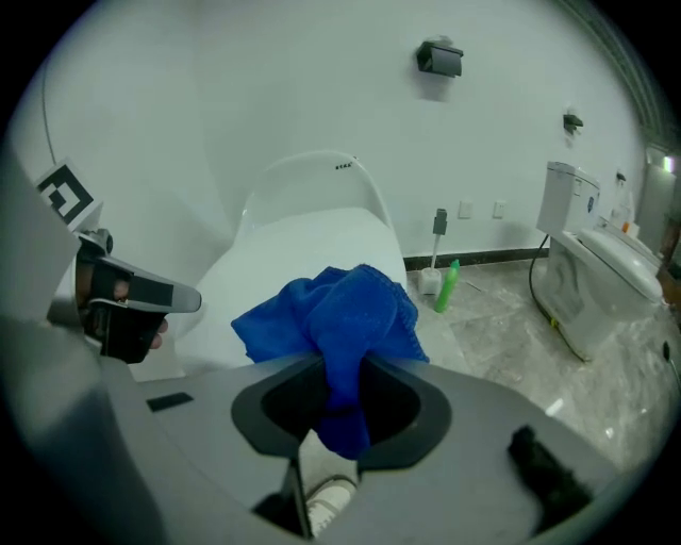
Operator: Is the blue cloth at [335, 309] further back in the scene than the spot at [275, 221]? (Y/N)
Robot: N.
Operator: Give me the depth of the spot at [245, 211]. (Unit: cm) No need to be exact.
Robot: 41 cm.
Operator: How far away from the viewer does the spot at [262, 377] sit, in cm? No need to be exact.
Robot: 6 cm.
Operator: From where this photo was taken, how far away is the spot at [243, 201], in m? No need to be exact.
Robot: 0.72 m.
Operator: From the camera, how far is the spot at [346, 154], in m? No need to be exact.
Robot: 0.41 m.
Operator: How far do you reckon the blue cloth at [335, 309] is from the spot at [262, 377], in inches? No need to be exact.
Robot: 2 in.
